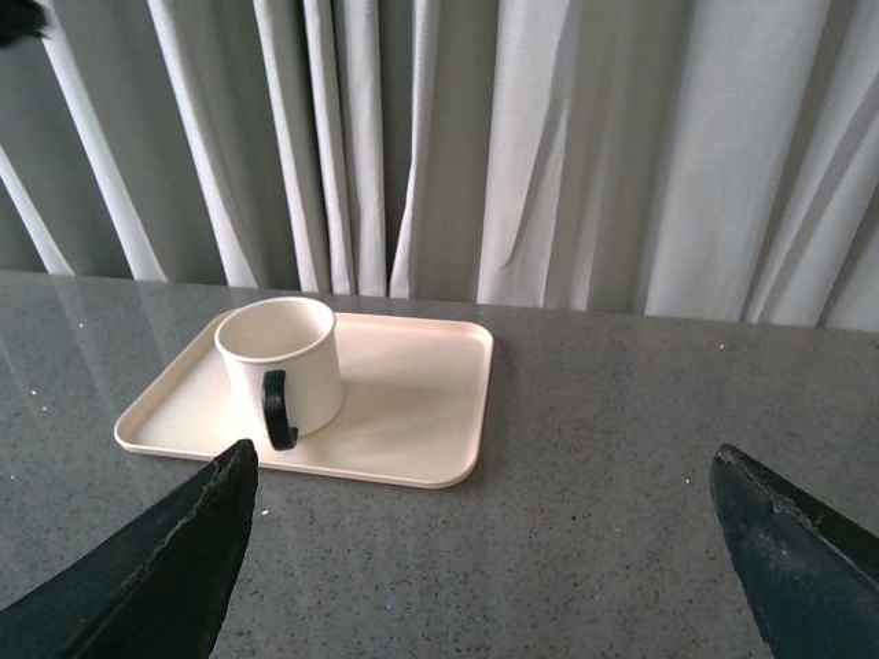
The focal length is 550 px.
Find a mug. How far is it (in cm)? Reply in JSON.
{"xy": [276, 343], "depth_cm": 49.1}
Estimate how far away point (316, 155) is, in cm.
59.4
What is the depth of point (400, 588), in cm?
34.3
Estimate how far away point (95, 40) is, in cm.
57.0
